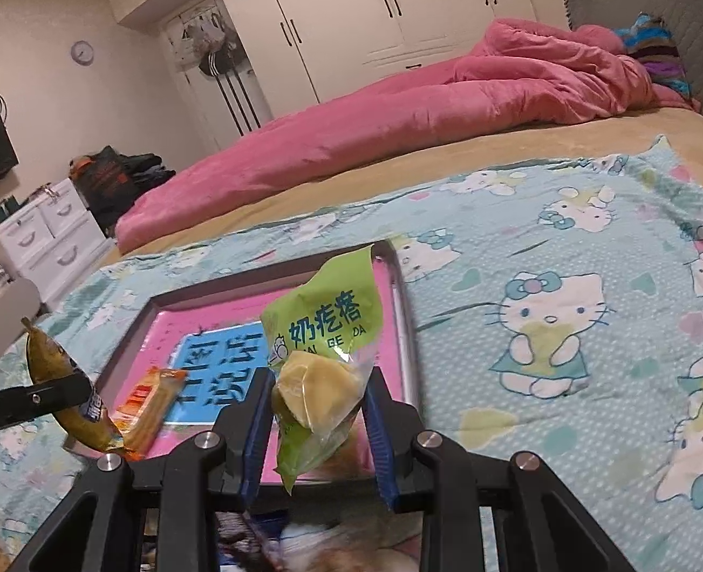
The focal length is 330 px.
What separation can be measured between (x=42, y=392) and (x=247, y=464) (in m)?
0.146

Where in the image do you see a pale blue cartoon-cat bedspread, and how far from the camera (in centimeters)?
(565, 334), 20.0 centimeters

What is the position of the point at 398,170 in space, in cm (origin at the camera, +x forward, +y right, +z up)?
(53.3, 8.3, 19.3)

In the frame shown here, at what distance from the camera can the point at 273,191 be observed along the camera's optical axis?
61.9cm

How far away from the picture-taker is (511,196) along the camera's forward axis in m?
0.361

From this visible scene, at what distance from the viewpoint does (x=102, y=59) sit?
1.615m

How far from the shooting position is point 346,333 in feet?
0.395

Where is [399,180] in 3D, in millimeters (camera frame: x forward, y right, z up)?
(501, 78, 166)

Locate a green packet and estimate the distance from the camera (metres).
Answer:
[323, 345], 0.123 metres

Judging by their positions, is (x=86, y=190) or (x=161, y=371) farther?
(x=86, y=190)

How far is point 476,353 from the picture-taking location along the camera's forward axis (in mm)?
221

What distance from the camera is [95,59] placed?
1.534m

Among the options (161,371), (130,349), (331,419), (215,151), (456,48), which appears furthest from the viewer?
(215,151)

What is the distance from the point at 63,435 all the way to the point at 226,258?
13.22 inches

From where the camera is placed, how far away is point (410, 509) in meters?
0.067

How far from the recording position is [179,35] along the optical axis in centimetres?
229.5

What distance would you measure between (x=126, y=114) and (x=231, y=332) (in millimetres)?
2729

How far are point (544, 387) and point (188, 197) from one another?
0.719m

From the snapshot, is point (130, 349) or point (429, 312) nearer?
point (429, 312)
